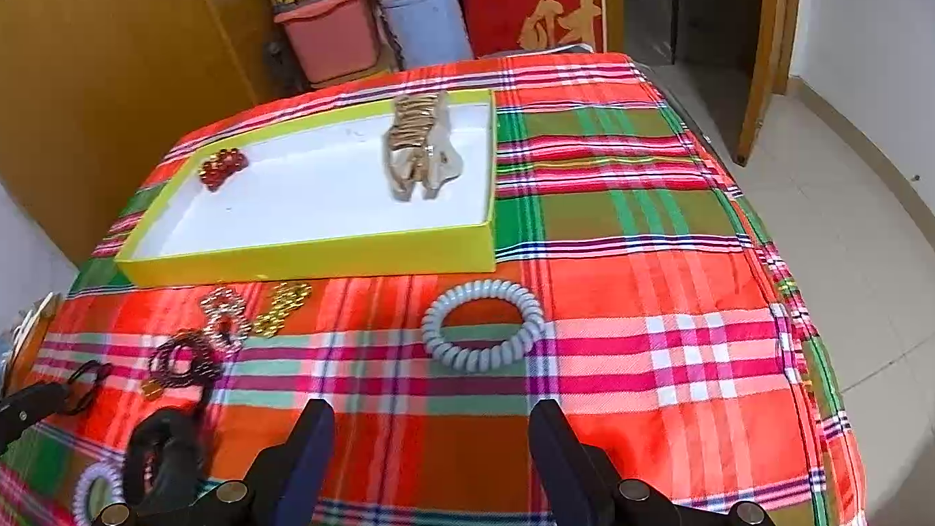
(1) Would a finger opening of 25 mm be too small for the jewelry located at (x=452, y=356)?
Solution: Yes.
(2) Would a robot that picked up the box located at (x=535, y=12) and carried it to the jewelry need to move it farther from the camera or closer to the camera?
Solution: Closer.
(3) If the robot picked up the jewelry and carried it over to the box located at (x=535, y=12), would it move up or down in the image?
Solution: Up.
